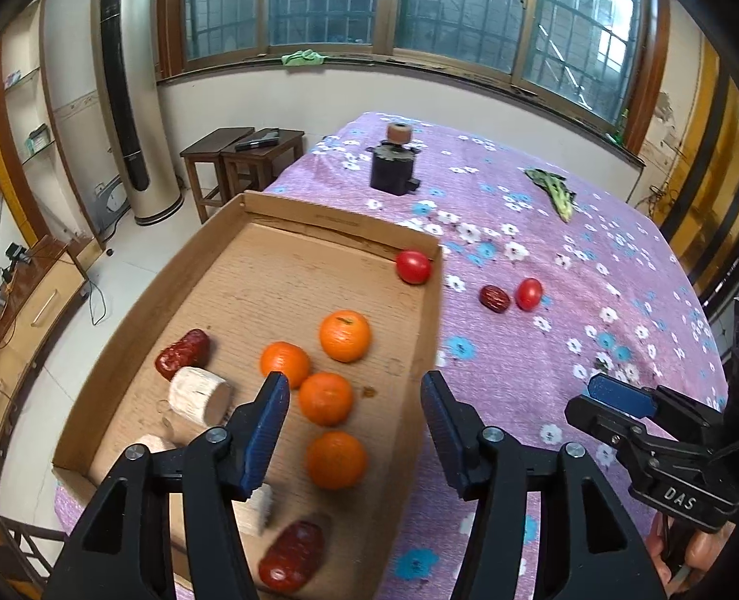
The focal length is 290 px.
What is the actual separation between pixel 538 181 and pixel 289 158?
1316mm

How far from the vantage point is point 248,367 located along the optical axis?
18.9 centimetres

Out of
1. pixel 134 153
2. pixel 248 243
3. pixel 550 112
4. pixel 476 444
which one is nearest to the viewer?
pixel 476 444

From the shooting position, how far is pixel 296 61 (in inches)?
39.14

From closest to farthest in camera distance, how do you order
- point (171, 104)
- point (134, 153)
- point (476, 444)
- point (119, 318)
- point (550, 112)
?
1. point (476, 444)
2. point (550, 112)
3. point (119, 318)
4. point (134, 153)
5. point (171, 104)

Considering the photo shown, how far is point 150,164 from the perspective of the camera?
1233mm

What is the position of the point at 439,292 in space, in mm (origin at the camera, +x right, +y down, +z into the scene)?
(54, -6, 221)

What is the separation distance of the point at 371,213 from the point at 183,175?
2.021m

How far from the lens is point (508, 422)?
192 millimetres

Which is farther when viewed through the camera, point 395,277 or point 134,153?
point 134,153

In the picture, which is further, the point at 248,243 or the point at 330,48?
the point at 330,48

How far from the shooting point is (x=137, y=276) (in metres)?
1.181

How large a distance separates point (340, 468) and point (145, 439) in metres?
0.113

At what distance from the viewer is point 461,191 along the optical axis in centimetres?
41.0

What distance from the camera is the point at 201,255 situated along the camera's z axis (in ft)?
0.747

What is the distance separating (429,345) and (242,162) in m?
1.280

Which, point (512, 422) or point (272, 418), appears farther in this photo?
point (512, 422)

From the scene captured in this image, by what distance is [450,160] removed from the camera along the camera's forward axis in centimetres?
48.8

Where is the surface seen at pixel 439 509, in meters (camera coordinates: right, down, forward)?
(0.047, 0.133, 0.149)

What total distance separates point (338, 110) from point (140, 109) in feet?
3.690

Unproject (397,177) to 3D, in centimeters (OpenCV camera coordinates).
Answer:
(3.8, -15.8, 35.7)

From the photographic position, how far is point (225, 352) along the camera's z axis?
0.633 ft

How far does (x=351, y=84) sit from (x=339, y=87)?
0.057m
